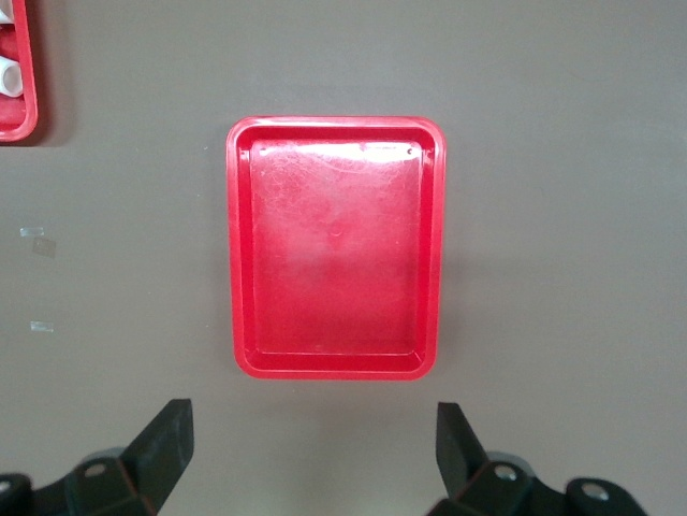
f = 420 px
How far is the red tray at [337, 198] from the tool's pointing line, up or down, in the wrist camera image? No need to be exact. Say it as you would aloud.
Up by nine centimetres
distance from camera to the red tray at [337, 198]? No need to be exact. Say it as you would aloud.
Fifty-four centimetres
